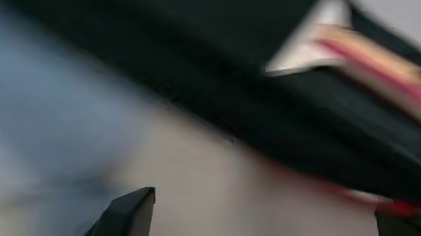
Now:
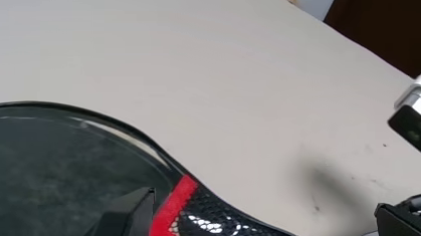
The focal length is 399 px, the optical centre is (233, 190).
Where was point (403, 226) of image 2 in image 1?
on the gripper
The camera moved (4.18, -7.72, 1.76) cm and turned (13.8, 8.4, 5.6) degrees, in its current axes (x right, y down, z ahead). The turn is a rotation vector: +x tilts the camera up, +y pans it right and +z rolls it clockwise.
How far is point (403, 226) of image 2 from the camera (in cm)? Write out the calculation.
Match in image 1: it moves with the camera, so can't triangulate
Depth by eye ~ 11.0 cm
